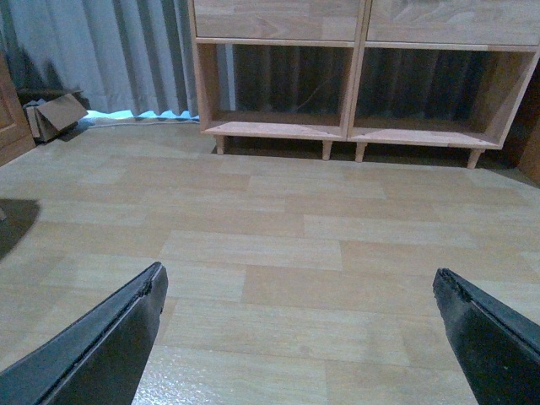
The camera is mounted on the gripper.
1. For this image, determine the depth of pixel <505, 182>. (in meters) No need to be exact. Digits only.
1.31
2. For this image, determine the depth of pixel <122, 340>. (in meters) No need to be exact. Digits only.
0.08
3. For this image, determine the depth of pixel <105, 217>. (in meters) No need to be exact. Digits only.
1.02
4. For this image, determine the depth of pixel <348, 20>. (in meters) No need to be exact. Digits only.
1.14
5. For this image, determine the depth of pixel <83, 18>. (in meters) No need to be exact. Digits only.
1.57
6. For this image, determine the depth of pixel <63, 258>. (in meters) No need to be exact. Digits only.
0.86
